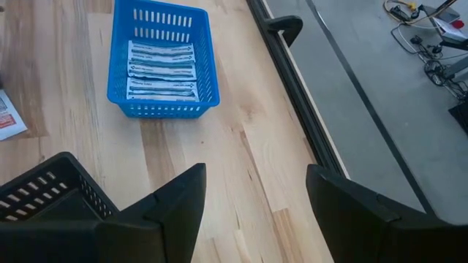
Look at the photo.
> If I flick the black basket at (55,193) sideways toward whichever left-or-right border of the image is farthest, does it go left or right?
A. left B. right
B
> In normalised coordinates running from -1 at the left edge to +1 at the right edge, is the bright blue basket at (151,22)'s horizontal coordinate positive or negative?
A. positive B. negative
B
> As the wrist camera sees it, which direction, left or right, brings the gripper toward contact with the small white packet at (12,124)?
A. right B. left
B
